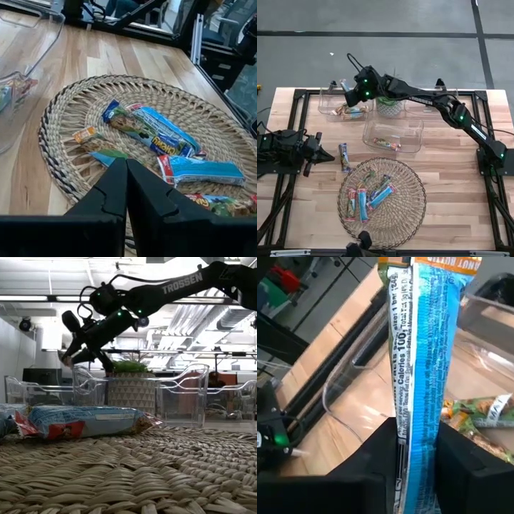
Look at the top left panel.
(1) Under 700 mm from my fingertips to the wicker tray seen at (249, 154)? Write 1 for yes and 0 for no.
Solution: 1
